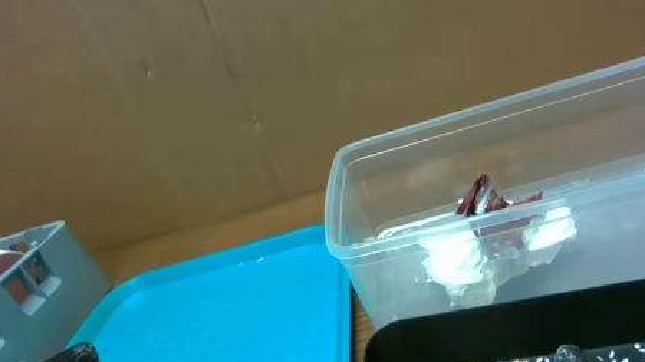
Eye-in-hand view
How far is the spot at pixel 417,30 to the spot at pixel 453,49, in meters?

0.048

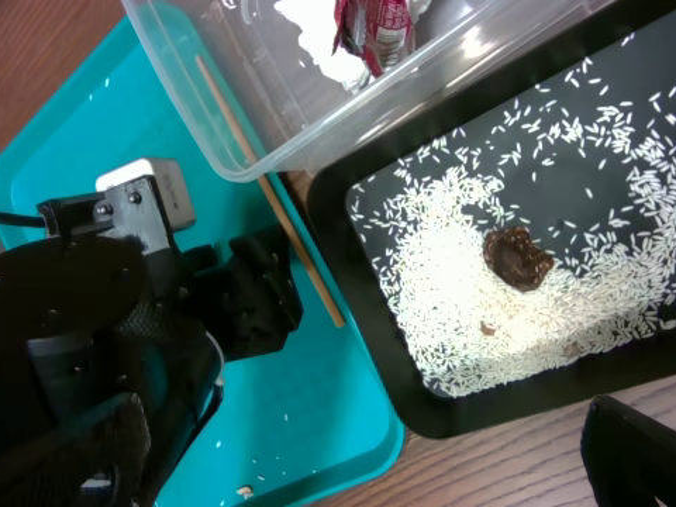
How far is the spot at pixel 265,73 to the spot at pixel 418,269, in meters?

0.185

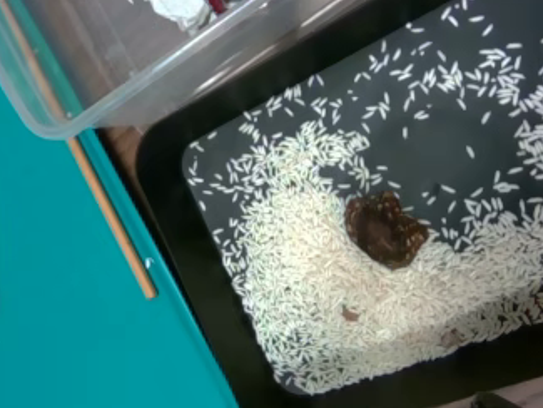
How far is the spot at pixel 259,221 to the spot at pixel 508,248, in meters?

0.130

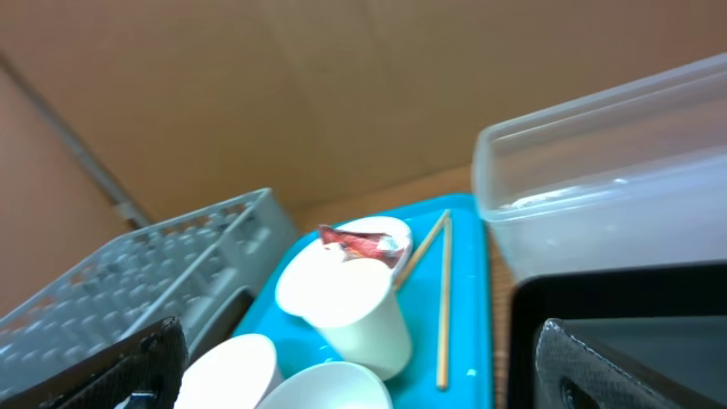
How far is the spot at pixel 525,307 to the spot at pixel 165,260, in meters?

0.608

